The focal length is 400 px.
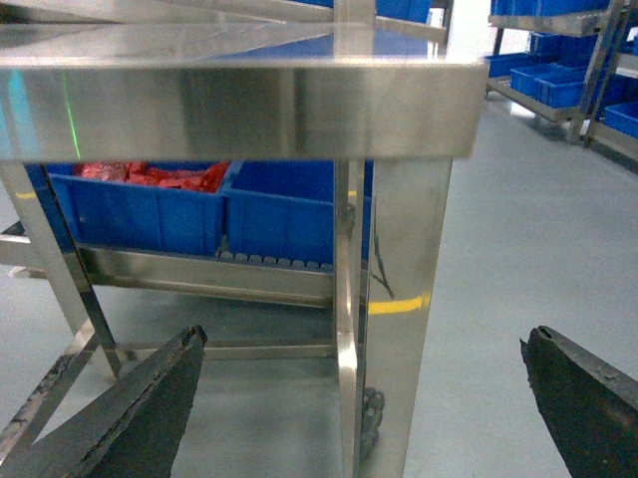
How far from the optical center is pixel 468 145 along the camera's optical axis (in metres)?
0.186

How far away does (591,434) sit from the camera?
0.077m

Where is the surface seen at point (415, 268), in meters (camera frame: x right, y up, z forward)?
(0.051, -0.012, 0.226)

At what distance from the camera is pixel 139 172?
1.111 meters

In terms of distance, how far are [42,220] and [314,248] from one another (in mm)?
567

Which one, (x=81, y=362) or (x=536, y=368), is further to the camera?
(x=81, y=362)

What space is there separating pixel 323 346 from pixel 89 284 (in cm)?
56.6

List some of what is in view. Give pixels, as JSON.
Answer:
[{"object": "steel table leg", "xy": [389, 300]}]

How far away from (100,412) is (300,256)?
94.6 cm

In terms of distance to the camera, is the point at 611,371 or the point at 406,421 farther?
the point at 406,421

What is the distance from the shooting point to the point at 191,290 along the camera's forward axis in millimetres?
980

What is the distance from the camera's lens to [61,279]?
82.0 cm

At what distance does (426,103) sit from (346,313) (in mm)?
735

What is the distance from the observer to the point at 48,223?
0.750 metres

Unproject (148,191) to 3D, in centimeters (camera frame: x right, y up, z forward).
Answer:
(-39.2, 12.2, 88.7)

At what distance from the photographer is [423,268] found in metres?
0.227

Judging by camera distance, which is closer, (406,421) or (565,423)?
(565,423)

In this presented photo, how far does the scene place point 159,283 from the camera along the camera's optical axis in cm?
97.2
